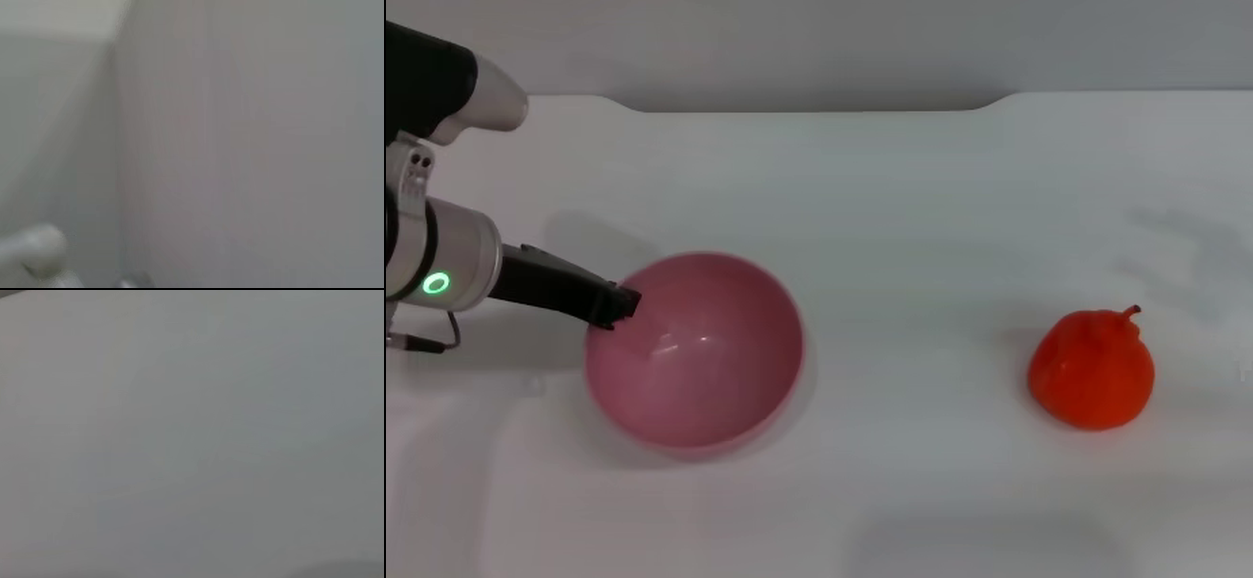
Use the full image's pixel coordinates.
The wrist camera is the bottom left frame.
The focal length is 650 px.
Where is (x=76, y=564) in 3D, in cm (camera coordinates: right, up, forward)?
(-4.7, -5.3, 25.7)

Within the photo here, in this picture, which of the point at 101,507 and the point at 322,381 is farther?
the point at 322,381

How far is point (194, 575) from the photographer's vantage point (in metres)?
0.263

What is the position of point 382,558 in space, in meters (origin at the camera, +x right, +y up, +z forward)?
(0.082, -0.054, 0.283)

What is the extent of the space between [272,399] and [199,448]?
50 millimetres

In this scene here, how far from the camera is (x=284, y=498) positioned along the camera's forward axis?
293 mm

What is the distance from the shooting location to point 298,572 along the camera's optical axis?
0.272 m

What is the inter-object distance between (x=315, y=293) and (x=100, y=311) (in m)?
0.125

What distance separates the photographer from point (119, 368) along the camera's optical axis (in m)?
0.323

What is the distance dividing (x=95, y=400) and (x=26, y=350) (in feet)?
0.151

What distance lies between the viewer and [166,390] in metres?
0.319

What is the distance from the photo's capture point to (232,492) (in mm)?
290

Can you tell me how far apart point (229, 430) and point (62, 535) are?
0.314 ft

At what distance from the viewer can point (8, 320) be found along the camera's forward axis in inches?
13.00

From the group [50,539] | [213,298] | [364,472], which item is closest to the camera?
[50,539]

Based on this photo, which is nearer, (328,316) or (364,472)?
(364,472)

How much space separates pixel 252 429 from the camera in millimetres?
313

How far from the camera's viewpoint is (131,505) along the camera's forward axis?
0.277 meters

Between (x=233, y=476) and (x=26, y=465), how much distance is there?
0.305 ft

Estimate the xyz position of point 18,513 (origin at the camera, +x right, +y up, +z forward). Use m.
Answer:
(-0.072, -0.033, 0.267)

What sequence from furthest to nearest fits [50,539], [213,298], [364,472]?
[213,298] → [364,472] → [50,539]

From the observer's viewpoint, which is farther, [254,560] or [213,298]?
[213,298]

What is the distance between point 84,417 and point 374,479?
0.138m
